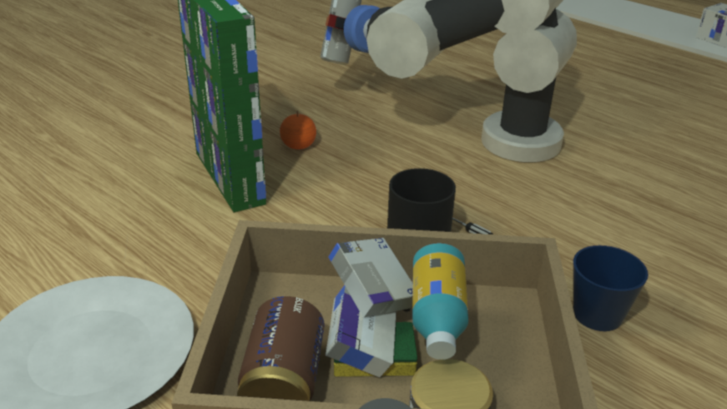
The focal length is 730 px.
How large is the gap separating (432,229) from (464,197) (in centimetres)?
17.5

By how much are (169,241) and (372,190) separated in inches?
12.50

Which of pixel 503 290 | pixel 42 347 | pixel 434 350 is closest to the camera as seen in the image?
pixel 434 350

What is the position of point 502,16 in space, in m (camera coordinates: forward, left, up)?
(1.112, -0.211, 0.287)

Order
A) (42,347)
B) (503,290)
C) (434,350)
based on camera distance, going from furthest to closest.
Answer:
1. (503,290)
2. (42,347)
3. (434,350)

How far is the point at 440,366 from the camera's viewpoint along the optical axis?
0.78 metres

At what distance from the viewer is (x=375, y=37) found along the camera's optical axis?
3.698 ft

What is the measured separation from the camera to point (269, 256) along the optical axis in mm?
943

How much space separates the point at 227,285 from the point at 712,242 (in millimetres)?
687

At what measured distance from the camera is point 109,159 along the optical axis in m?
1.20

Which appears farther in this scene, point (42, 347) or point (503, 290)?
point (503, 290)

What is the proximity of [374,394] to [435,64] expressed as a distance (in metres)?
0.92

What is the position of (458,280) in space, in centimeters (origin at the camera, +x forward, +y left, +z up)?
(79.8, -10.4, -8.4)

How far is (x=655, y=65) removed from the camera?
5.159 ft

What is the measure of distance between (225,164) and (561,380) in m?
0.55

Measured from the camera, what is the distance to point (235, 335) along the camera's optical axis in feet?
2.82

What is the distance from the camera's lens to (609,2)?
6.204 feet

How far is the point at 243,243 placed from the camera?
2.950 ft

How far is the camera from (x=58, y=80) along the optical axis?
1.44 m

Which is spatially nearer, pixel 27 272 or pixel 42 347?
pixel 42 347

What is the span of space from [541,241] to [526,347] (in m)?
0.14

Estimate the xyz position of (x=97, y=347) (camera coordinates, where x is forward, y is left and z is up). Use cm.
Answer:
(83.6, 30.6, -16.4)
